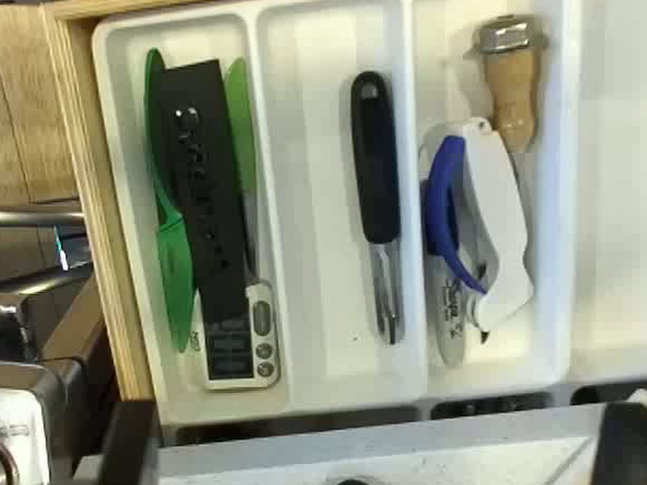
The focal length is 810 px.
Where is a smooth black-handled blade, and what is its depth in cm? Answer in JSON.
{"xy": [374, 127], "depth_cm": 53.2}
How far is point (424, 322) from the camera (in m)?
0.573
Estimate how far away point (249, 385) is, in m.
0.607
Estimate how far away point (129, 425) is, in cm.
14.3
